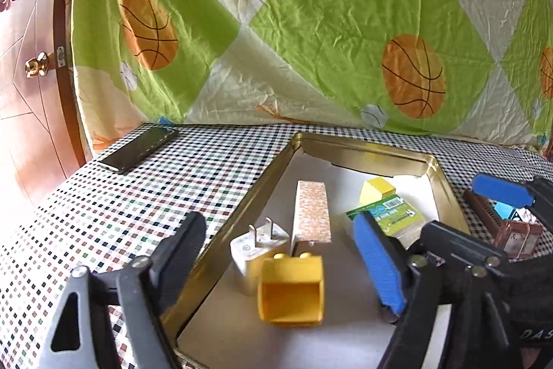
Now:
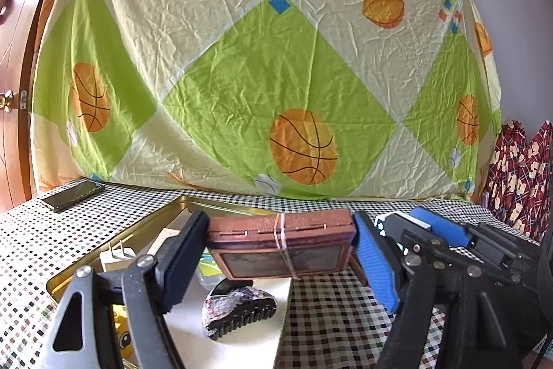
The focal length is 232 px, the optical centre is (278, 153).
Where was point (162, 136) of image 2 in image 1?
[249, 64]
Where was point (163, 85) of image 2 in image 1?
[249, 4]
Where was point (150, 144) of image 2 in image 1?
[236, 73]
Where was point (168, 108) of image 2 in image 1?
[257, 31]
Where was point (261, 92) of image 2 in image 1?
[372, 13]
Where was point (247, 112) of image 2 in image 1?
[357, 34]
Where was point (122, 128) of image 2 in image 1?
[196, 59]
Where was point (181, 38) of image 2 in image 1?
out of view
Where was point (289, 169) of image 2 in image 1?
[400, 100]
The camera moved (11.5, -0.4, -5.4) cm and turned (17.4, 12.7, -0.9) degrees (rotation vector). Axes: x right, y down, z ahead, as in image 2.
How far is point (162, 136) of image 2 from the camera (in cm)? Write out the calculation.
Match in image 1: (249, 64)
Lens distortion: too large to triangulate
Depth by eye ~ 46.3 cm
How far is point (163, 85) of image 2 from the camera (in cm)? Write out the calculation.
Match in image 1: (249, 4)
Lens distortion: too large to triangulate
Depth by eye ~ 42.9 cm
